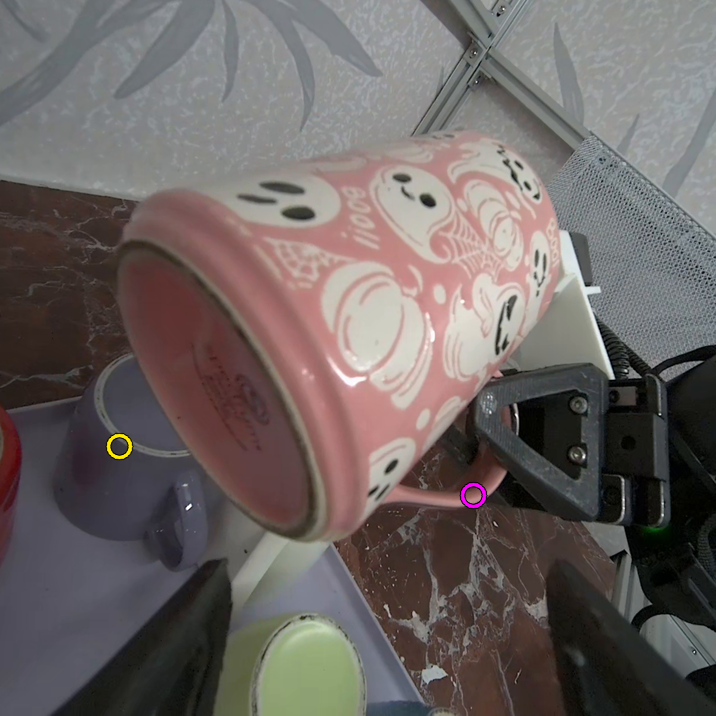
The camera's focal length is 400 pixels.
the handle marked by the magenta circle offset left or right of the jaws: 3.3 centimeters to the right
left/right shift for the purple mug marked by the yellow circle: 14.2 centimeters to the left
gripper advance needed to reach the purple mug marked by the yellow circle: 11.0 centimeters
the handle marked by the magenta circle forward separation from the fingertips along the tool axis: 5.6 centimeters
